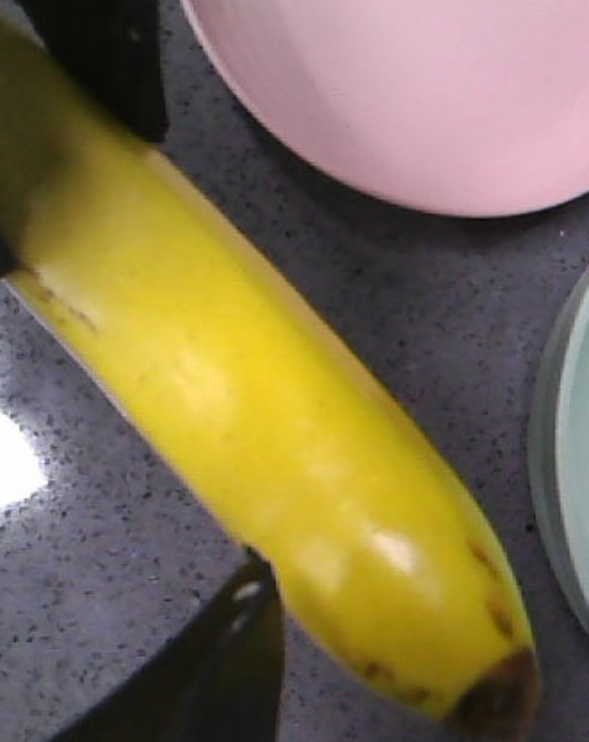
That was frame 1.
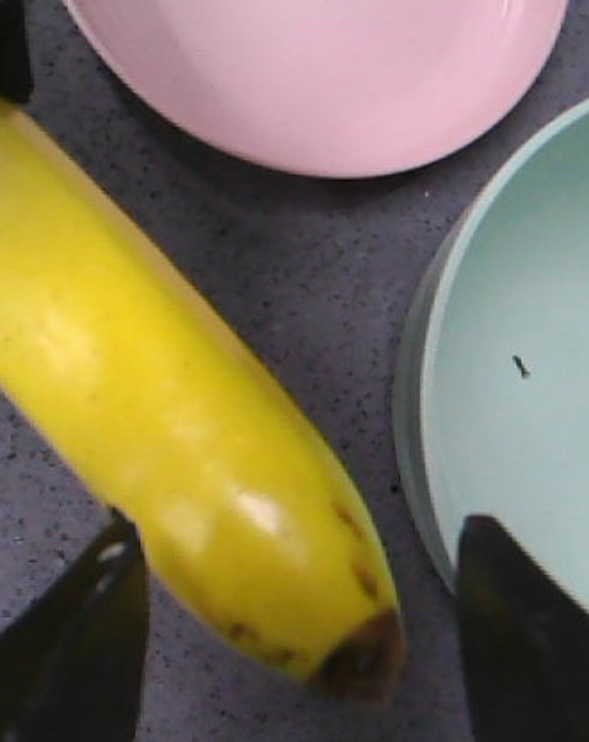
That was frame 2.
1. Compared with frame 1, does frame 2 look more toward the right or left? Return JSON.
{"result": "right"}
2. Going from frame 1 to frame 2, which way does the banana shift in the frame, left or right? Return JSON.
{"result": "left"}
